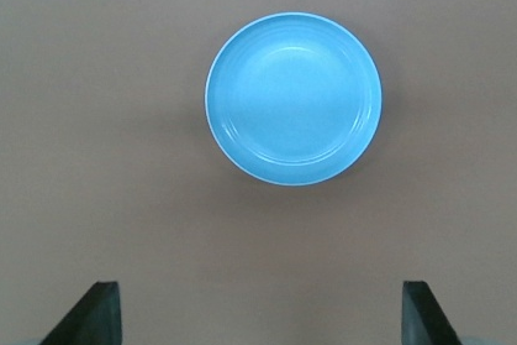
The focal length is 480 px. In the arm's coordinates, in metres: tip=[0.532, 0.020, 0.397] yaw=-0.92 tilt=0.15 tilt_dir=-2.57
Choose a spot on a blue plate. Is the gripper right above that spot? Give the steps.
Blue plate: at (291, 99)
Spot straight below the gripper: (287, 81)
Gap right in the image ≈ 0.005 m
Gap up in the image ≈ -0.020 m
Image right, in the arm's axes = (cos(yaw), sin(yaw)) = (cos(-0.92), sin(-0.92)) = (0.606, -0.796)
Image up, in the arm's axes = (-sin(yaw), cos(yaw)) = (0.796, 0.606)
Move = gap right × image right + gap up × image up = 0.005 × (0.606, -0.796) + (-0.020) × (0.796, 0.606) = (-0.013, -0.016) m
New position = tip + move = (0.532, 0.020) + (-0.013, -0.016) = (0.519, 0.004) m
Length of the move = √((-0.013)² + (-0.016)²) = 0.021 m
Lined up (within 0.02 m)? 0.021 ≥ 0.02, so no
